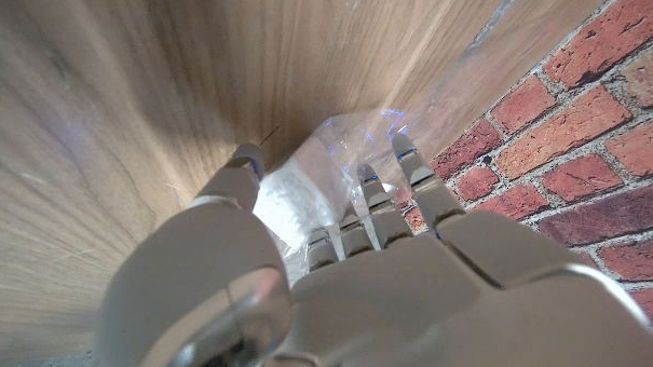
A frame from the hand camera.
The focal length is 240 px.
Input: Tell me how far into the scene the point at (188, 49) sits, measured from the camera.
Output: 0.067 m
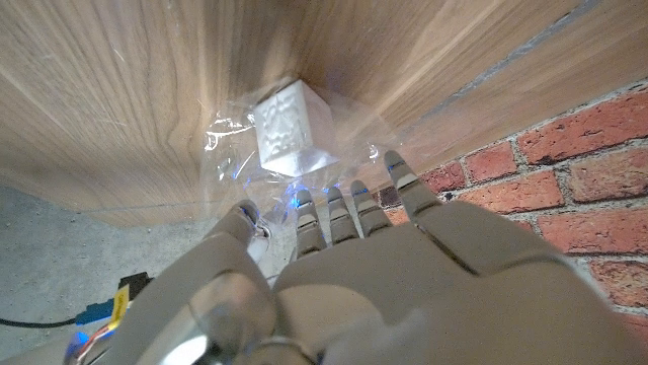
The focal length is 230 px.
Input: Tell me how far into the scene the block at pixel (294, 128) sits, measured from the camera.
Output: 0.166 m
